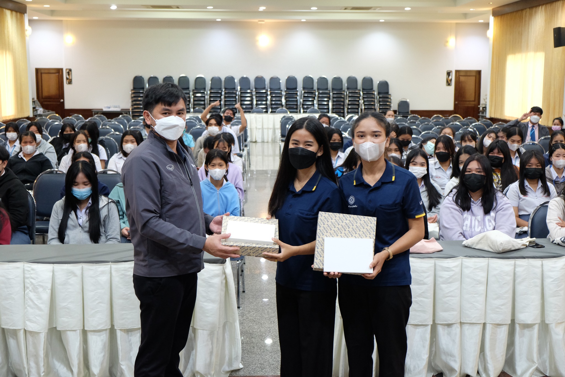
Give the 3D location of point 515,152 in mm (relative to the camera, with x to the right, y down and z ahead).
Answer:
(3049, -466, 6652)

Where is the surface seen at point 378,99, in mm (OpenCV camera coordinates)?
(3739, -3496, 19859)

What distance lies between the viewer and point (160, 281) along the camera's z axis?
2.07 metres

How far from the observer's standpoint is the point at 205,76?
66.9ft

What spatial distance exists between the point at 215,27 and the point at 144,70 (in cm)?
331

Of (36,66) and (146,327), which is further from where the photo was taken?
(36,66)

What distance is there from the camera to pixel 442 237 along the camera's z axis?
3.69m

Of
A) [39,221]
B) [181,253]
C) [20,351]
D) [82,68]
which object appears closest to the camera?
[181,253]

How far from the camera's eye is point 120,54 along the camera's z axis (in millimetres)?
20203

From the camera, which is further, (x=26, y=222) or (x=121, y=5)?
(x=121, y=5)

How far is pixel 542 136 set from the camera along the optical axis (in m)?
10.1

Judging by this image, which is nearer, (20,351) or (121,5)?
(20,351)

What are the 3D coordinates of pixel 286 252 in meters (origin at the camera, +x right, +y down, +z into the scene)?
(0.02, 0.25, 2.02)

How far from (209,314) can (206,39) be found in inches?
744

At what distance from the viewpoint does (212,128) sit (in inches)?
312

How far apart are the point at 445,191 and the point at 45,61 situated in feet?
64.9

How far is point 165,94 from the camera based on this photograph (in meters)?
2.08

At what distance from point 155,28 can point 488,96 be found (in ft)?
42.6

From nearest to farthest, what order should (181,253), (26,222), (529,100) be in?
1. (181,253)
2. (26,222)
3. (529,100)

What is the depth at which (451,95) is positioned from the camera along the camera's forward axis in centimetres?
2102

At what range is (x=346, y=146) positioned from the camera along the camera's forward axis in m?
7.72

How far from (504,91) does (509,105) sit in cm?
67

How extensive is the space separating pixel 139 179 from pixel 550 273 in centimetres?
232
